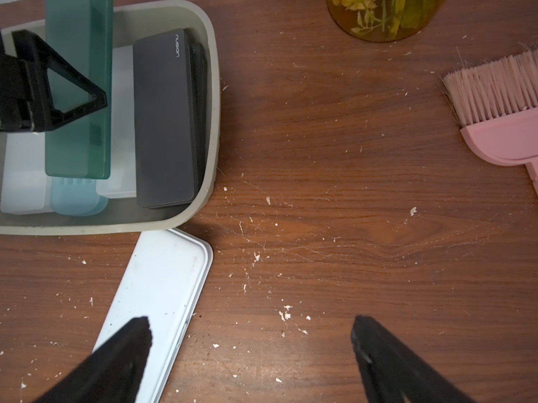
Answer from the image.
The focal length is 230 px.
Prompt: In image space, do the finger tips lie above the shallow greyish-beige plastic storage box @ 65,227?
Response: No.

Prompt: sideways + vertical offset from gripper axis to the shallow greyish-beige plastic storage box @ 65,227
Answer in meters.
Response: Shift 0.191m to the left and 0.045m down.

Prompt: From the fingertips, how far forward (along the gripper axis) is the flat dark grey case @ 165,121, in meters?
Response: That'd be 0.215m.

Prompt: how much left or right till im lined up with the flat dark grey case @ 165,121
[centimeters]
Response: My estimate is 8.8cm to the left.

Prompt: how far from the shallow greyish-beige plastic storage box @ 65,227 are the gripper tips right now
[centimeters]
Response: Close to 24.4cm.

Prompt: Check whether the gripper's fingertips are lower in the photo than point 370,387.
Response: No.

